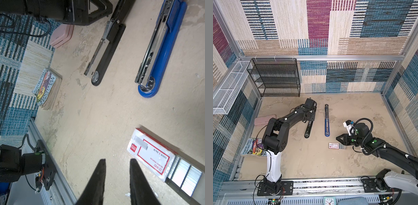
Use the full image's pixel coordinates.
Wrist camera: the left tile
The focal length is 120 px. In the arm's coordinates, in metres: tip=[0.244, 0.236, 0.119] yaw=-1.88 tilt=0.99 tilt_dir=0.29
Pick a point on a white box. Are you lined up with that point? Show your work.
White box: pixel (150, 155)
Going straight down, the gripper lands at: (159, 154)
Gap right in the picture ≈ -0.013 m
Gap up in the picture ≈ -0.002 m
Picture right, in the arm's axes = (cos(yaw), sin(yaw)) = (cos(-1.88), sin(-1.88)) = (-0.304, -0.953)
Picture up, in the arm's axes = (-sin(yaw), cos(yaw)) = (0.953, -0.304)
Move = gap right · picture right + gap up · picture up = -0.013 · (-0.304, -0.953) + (-0.002) · (0.953, -0.304) = (0.002, 0.013) m
Goal = tip + move = (0.244, 0.236) + (0.002, 0.013) = (0.246, 0.249) m
Distance to move = √(0.002² + 0.013²) = 0.013 m
Lined up (within 0.02 m)? 0.013 < 0.02, so yes
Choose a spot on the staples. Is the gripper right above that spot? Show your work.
Staples: pixel (184, 175)
Going straight down, the gripper lands at: (159, 154)
Gap right in the picture ≈ 0.028 m
Gap up in the picture ≈ -0.022 m
Picture right, in the arm's axes = (cos(yaw), sin(yaw)) = (cos(-1.88), sin(-1.88)) = (-0.304, -0.953)
Picture up, in the arm's axes = (-sin(yaw), cos(yaw)) = (0.953, -0.304)
Move = gap right · picture right + gap up · picture up = 0.028 · (-0.304, -0.953) + (-0.022) · (0.953, -0.304) = (-0.029, -0.020) m
Goal = tip + move = (0.244, 0.236) + (-0.029, -0.020) = (0.215, 0.216) m
Distance to move = √((-0.029)² + (-0.020)²) = 0.035 m
Lined up (within 0.02 m)? 0.035 ≥ 0.02, so no
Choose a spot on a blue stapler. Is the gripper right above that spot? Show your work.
Blue stapler: pixel (160, 50)
Going straight down, the gripper lands at: (159, 154)
Gap right in the picture ≈ 0.023 m
Gap up in the picture ≈ 0.145 m
Picture right, in the arm's axes = (cos(yaw), sin(yaw)) = (cos(-1.88), sin(-1.88)) = (-0.304, -0.953)
Picture up, in the arm's axes = (-sin(yaw), cos(yaw)) = (0.953, -0.304)
Move = gap right · picture right + gap up · picture up = 0.023 · (-0.304, -0.953) + 0.145 · (0.953, -0.304) = (0.131, -0.066) m
Goal = tip + move = (0.244, 0.236) + (0.131, -0.066) = (0.375, 0.170) m
Distance to move = √(0.131² + (-0.066)²) = 0.147 m
Lined up (within 0.02 m)? 0.147 ≥ 0.02, so no
